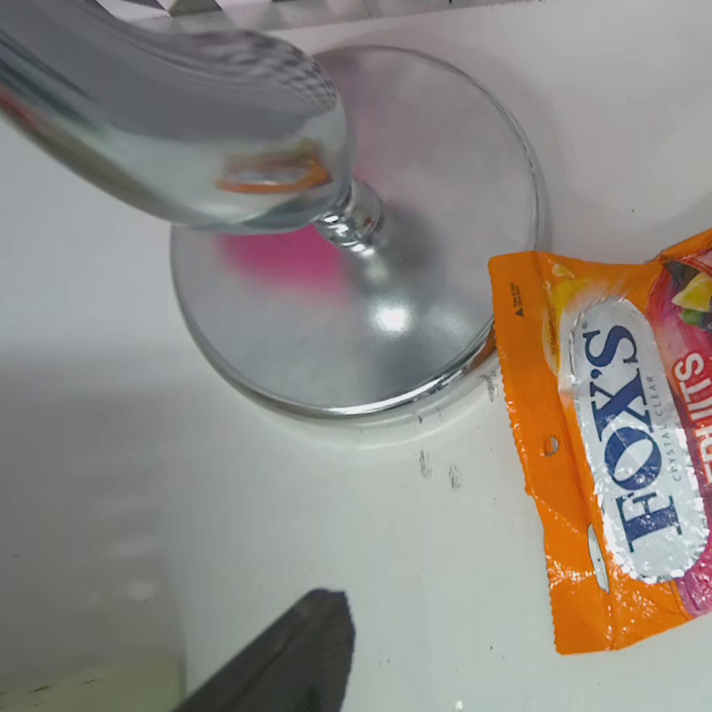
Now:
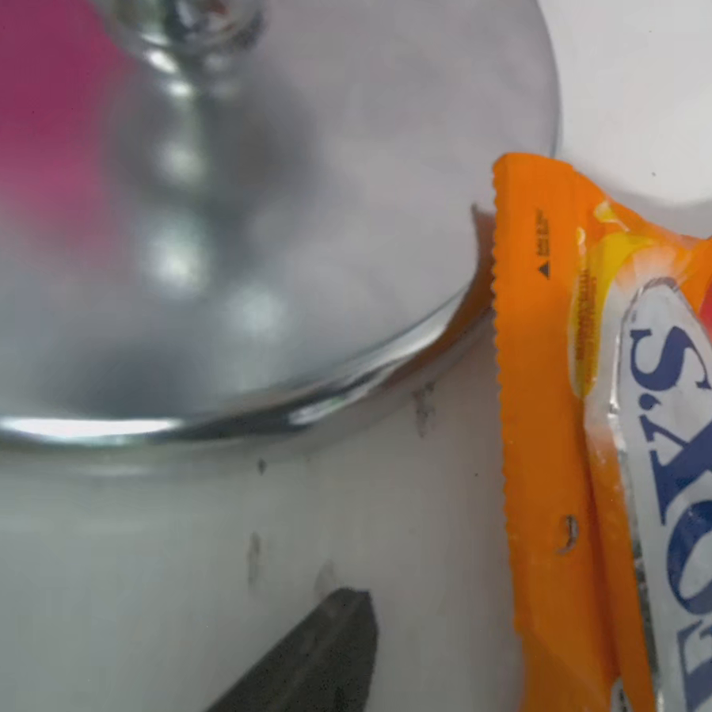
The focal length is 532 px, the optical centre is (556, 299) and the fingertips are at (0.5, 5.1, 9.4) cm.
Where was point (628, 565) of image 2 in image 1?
[584, 462]
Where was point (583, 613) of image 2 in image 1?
[562, 488]
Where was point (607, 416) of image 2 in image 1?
[567, 385]
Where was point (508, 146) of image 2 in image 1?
[499, 244]
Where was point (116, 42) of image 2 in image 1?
[335, 247]
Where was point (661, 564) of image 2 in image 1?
[601, 461]
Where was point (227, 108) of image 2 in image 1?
[386, 248]
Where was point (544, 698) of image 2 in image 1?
[551, 529]
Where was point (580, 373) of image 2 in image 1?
[554, 361]
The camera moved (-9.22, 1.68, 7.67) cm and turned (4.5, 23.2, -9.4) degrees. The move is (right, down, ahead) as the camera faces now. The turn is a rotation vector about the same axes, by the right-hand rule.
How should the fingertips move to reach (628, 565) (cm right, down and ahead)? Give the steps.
Match in image 1: (584, 462)
Lens distortion: small
Without the rotation = (584, 462) rotated by (-4.5, -23.2, 9.4) degrees = (324, 507)
Parallax in x = 324 - 628 = -304 px
Pixels from centre = 324 - 556 = -232 px
Depth = (focal length * move right - pixels from centre * move ahead) / parallax = (532 * (-9.22) - (-232) * 7.67) / (-304) = (-4905.04 - (-1779.44)) / (-304) = -3125.6 / (-304) = 10.3 cm
Right of the camera ≈ 1.4 cm
Down from the camera ≈ 4.8 cm
From the fingertips = (right, down, depth) - fingertips = (1.4, 4.8, 10.3) - (0.5, 5.1, 9.4) = (0.9, -0.3, 0.9) cm
Would closing now pinch that exact spot? maybe
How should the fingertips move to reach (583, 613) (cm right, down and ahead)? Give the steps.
Match in image 1: (562, 488)
Lens distortion: small
Without the rotation = (562, 488) rotated by (-4.5, -23.2, 9.4) degrees = (291, 537)
Parallax in x = 291 - 583 = -292 px
Pixels from centre = 291 - 556 = -265 px
Depth = (focal length * move right - pixels from centre * move ahead) / parallax = (532 * (-9.22) - (-265) * 7.67) / (-292) = (-4905.04 - (-2032.55)) / (-292) = -2872.49 / (-292) = 9.8 cm
Right of the camera ≈ 0.5 cm
Down from the camera ≈ 5.4 cm
From the fingertips = (right, down, depth) - fingertips = (0.5, 5.4, 9.8) - (0.5, 5.1, 9.4) = (0.0, 0.3, 0.4) cm
Would closing now pinch that exact spot? yes
